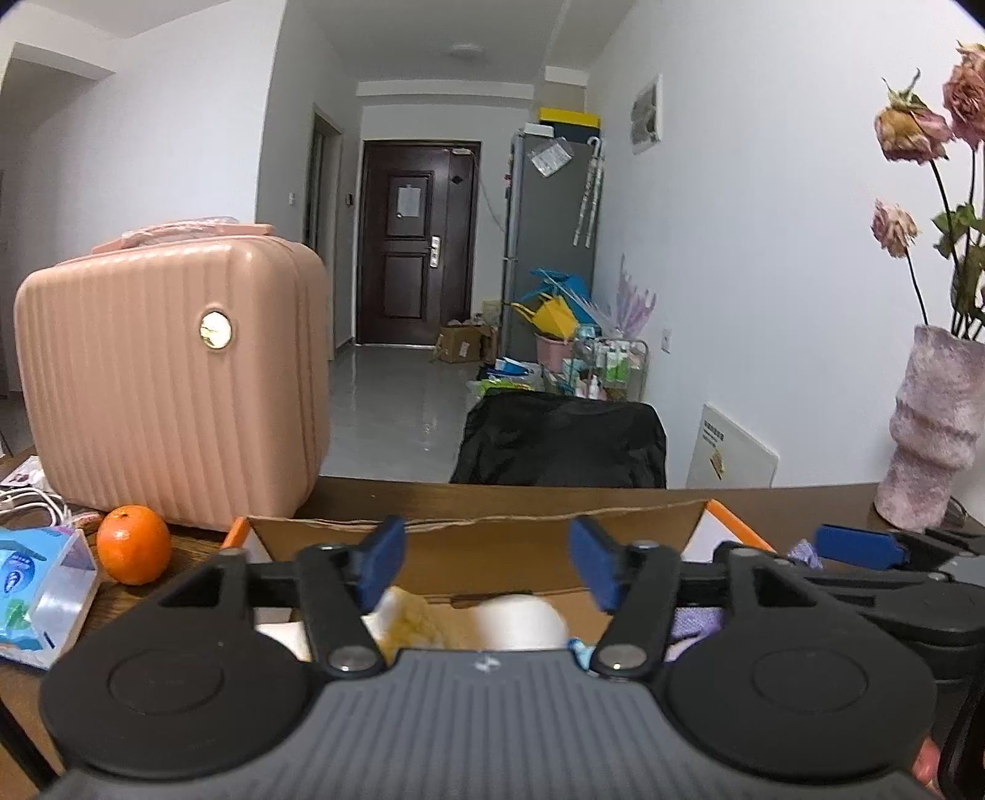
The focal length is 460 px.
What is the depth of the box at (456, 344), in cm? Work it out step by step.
Physical span ≈ 41.2 cm
Edges: (436, 344), (481, 344)
Apparent span = 481 − 436 = 45 px
Distance from the camera = focal length × physical span / apparent span = 460 × 41.2 / 45 = 421.2 cm
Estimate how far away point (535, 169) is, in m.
2.543
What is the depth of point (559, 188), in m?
2.588
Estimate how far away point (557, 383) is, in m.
2.417
